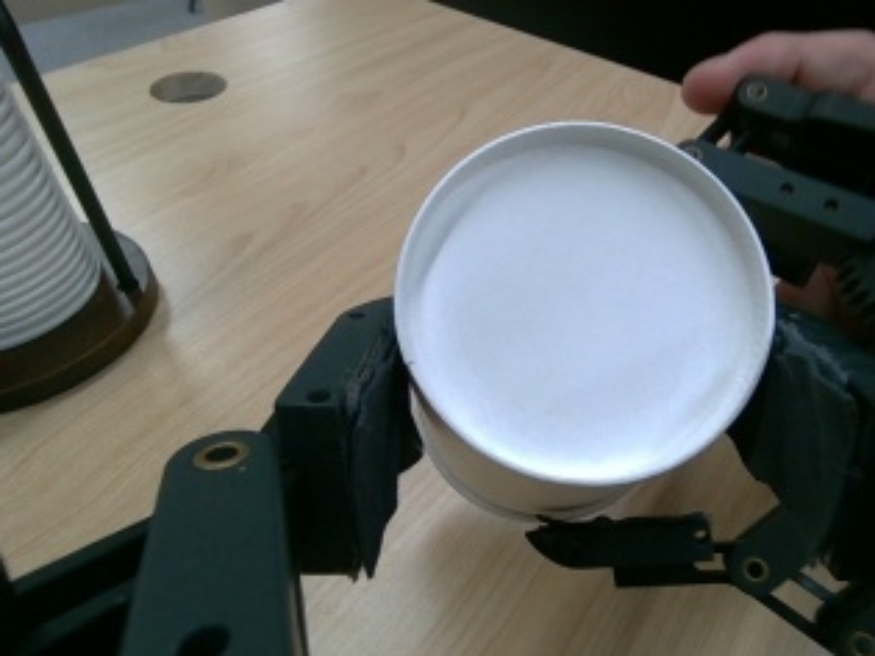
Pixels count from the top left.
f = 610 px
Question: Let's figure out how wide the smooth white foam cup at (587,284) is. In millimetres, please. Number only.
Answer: 55

